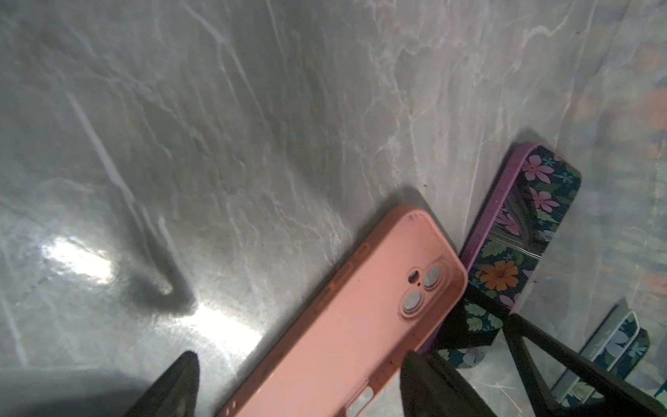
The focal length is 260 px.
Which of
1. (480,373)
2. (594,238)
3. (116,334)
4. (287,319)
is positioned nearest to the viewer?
(116,334)

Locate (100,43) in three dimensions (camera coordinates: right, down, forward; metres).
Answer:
(-0.065, -0.043, 0.067)

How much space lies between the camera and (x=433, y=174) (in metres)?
0.144

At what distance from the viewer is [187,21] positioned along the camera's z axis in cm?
7.5

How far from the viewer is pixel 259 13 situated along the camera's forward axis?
0.278 ft

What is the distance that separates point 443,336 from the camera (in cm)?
18.5

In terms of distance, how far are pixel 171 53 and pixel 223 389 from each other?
131 millimetres

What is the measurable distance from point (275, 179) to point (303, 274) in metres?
0.045

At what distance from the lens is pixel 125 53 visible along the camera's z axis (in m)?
0.070

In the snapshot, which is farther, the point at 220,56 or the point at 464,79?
the point at 464,79

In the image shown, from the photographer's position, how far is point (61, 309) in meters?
0.077

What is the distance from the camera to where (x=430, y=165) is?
14.1 centimetres

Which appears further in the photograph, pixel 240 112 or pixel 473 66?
pixel 473 66

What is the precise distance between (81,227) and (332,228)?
9.2cm

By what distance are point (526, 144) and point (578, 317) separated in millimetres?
244

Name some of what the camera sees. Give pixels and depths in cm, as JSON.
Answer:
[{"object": "pink phone case", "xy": [331, 346], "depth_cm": 14.4}]

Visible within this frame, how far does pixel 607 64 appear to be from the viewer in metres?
0.191

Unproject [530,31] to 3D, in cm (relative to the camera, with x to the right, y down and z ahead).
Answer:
(9.8, -8.3, 14.9)
